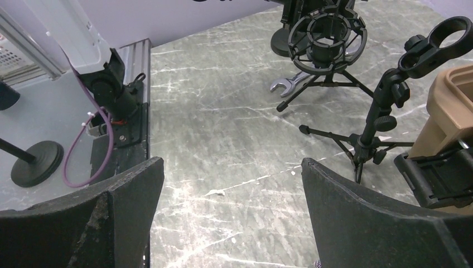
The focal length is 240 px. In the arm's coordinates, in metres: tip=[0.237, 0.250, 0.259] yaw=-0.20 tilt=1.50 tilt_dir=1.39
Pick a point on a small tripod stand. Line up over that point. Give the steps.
Small tripod stand: pixel (385, 111)
Going straight down, the gripper lands at: (270, 246)
Offset right in the picture ≈ 0.144 m
Offset up in the picture ≈ 0.098 m
Picture right, in the arm's axes = (cos(yaw), sin(yaw)) = (cos(-0.20), sin(-0.20)) = (0.980, -0.199)
Picture up, in the arm's axes = (-sin(yaw), cos(yaw)) = (0.199, 0.980)
Move = offset right × picture right + offset up × picture up = 0.144 × (0.980, -0.199) + 0.098 × (0.199, 0.980) = (0.161, 0.067) m
Target = tip + move = (0.237, 0.250) + (0.161, 0.067) = (0.398, 0.317) m
Length of the move = √(0.161² + 0.067²) = 0.174 m
Lined up already (within 0.02 m)? 0.174 ≥ 0.02, so no
